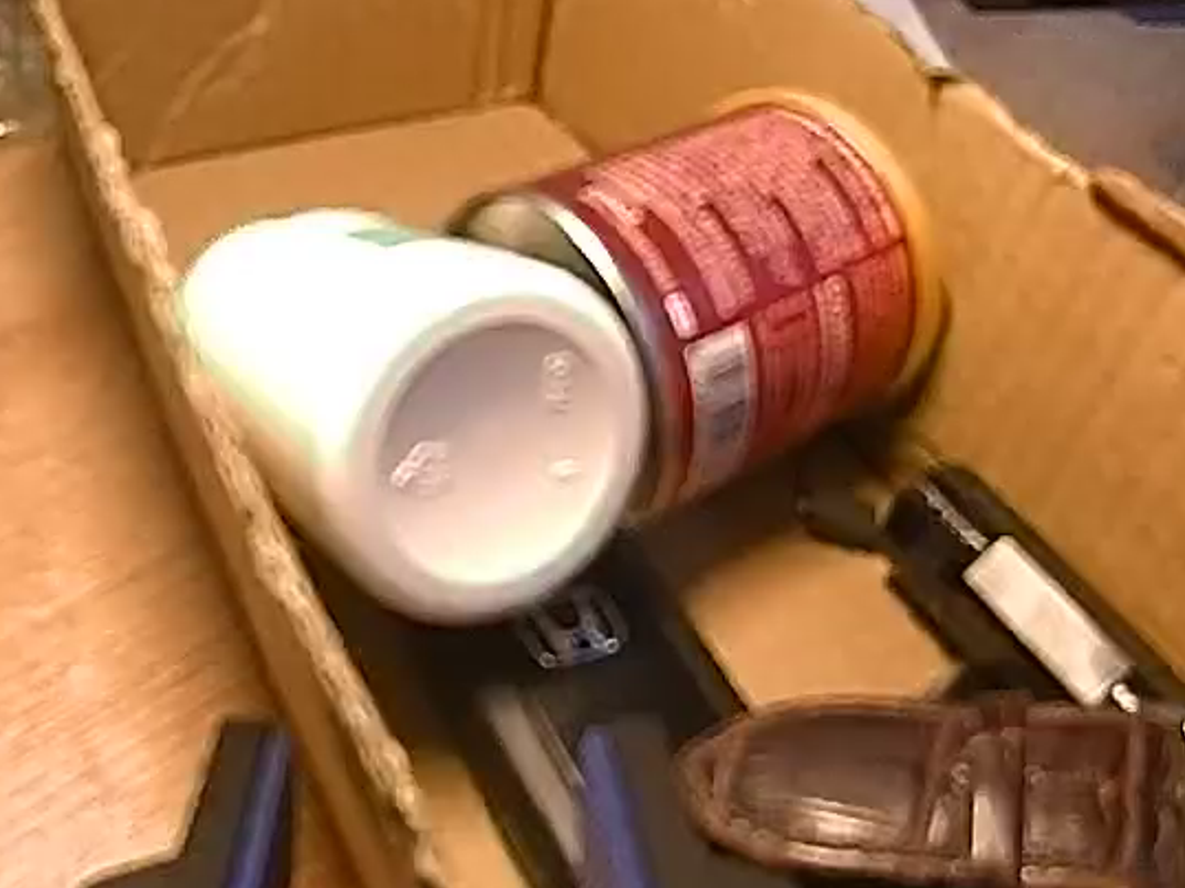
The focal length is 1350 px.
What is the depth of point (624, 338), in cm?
17.3
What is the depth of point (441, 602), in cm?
15.9
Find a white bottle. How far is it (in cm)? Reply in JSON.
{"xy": [437, 406], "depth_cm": 15.1}
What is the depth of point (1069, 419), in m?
0.184
